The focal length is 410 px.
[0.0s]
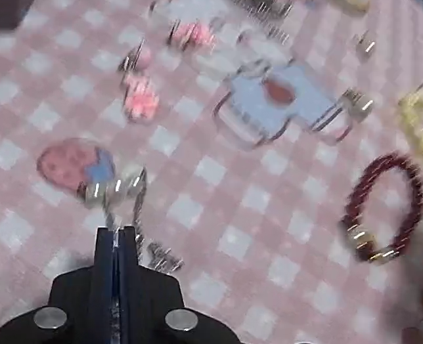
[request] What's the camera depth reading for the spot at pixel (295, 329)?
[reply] 0.154 m
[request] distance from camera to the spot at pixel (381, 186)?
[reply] 0.212 m
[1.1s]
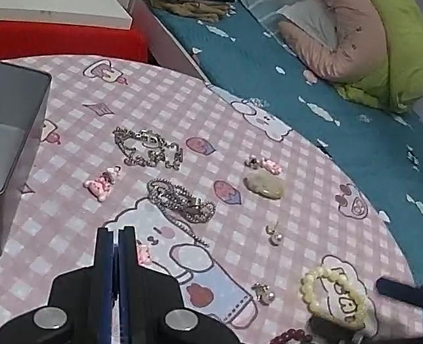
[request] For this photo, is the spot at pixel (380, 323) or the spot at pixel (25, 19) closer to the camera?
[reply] The spot at pixel (380, 323)
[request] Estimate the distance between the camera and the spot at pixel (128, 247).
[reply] 0.111 m
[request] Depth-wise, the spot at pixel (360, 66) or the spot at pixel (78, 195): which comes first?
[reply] The spot at pixel (78, 195)
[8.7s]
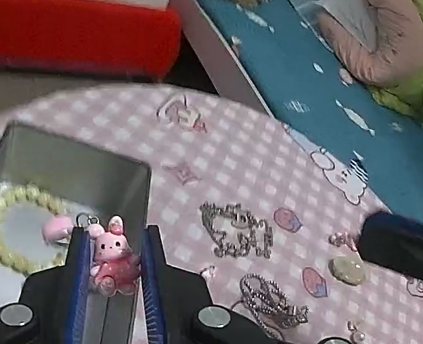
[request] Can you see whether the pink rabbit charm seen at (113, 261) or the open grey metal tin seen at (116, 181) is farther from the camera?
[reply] The open grey metal tin
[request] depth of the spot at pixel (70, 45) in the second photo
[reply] 1.312 m
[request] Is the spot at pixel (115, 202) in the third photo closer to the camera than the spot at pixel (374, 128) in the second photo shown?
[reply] Yes
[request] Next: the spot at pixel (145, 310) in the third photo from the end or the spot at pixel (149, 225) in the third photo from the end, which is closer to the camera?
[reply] The spot at pixel (145, 310) in the third photo from the end
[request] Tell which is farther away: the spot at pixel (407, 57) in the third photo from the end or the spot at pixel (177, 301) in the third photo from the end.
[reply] The spot at pixel (407, 57) in the third photo from the end
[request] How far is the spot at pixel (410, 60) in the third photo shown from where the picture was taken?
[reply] 1.387 m
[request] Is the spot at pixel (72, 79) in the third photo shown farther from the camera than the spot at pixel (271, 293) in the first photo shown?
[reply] Yes
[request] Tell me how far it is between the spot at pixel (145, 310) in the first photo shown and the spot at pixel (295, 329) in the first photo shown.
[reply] 0.088 m
